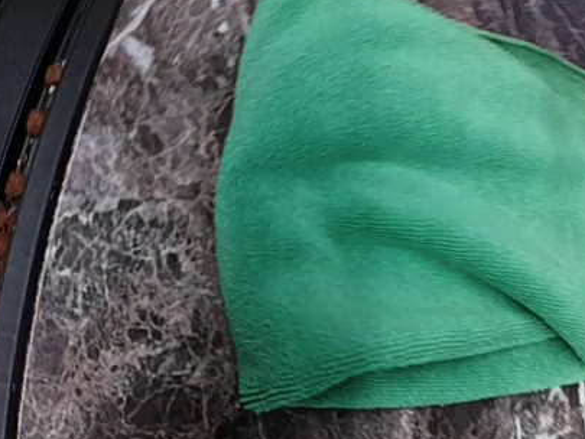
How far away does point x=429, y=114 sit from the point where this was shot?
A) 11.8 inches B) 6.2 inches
B)
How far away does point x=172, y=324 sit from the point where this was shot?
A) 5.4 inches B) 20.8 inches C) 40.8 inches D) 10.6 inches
A)
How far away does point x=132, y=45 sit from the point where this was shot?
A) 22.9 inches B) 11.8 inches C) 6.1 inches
C)
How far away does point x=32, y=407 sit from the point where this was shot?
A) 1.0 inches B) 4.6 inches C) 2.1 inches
B)
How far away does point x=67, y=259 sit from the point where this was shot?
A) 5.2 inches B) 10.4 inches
A)
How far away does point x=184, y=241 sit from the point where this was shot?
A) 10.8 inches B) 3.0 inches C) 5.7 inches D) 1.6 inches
C)
